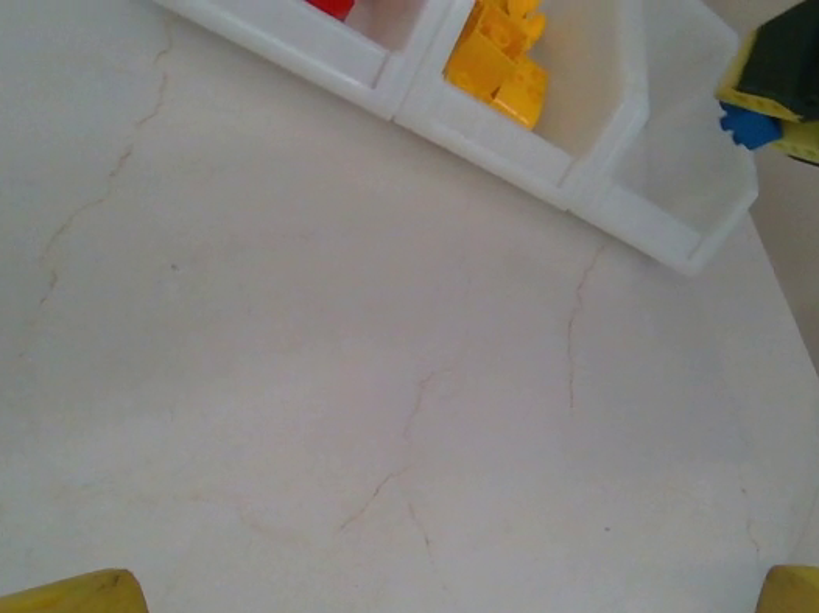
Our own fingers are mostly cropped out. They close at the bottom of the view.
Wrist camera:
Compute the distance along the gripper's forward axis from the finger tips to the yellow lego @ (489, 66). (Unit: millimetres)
roughly 315 mm
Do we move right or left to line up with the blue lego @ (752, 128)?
right
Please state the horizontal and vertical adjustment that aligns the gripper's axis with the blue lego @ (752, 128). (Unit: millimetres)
181 mm to the right, 47 mm up
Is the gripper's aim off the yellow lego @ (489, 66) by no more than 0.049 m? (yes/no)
no
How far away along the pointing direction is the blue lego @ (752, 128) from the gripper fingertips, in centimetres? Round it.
roughly 32 cm
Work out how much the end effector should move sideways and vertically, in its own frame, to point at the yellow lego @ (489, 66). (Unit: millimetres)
24 mm to the right, 79 mm up
